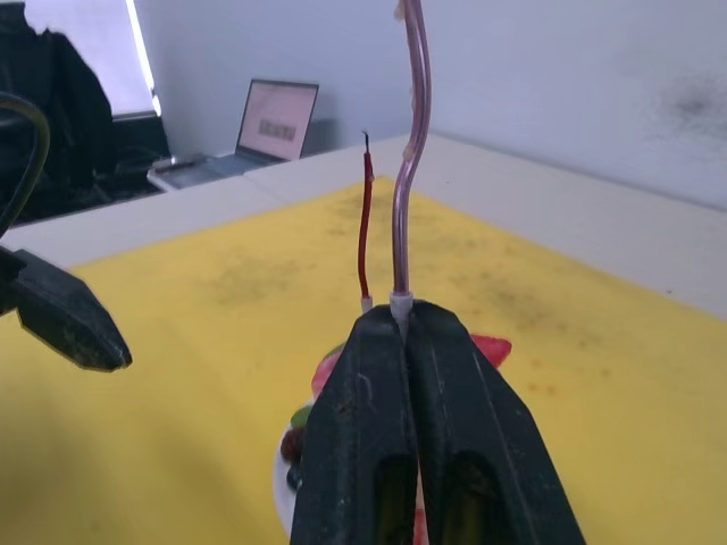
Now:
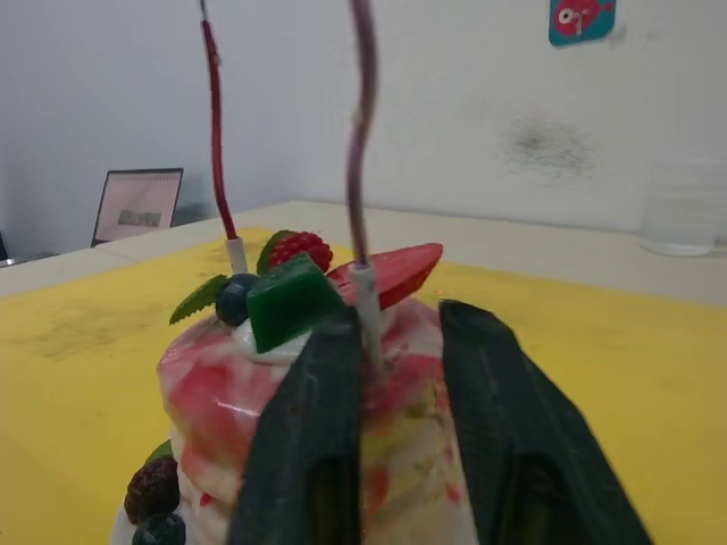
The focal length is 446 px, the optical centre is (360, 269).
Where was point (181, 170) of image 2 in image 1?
[316, 87]
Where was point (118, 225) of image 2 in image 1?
[259, 134]
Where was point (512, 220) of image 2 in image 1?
[649, 190]
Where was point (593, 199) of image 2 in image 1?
out of view
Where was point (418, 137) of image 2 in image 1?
[560, 83]
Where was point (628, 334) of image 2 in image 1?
[714, 377]
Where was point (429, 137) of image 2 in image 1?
[573, 85]
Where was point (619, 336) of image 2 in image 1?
[703, 378]
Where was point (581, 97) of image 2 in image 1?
out of view
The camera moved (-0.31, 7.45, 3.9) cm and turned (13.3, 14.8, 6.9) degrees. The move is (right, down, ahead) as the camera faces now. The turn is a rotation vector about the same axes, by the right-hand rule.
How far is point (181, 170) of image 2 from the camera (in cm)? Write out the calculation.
Match in image 1: (316, 87)
Lens distortion: small
Without the rotation = (316, 87) rotated by (-13.3, -14.8, -6.9) degrees = (185, 205)
Disparity in y = 205 - 170 = 35 px
Pixels from centre = 205 - 269 = -64 px
Depth = (focal length * move down - pixels from centre * move ahead) / disparity = (446 * 7.45 - (-64) * 3.9) / 35 = (3322.7 - (-249.6)) / 35 = 3572.3 / 35 = 102.1 cm
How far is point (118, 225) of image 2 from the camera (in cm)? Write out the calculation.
Match in image 1: (259, 134)
Lens distortion: small
Without the rotation = (259, 134) rotated by (-13.3, -14.8, -6.9) degrees = (123, 255)
Disparity in y = 255 - 225 = 30 px
Pixels from centre = 255 - 269 = -14 px
Depth = (focal length * move down - pixels from centre * move ahead) / disparity = (446 * 7.45 - (-14) * 3.9) / 30 = (3322.7 - (-54.6)) / 30 = 3377.3 / 30 = 112.6 cm
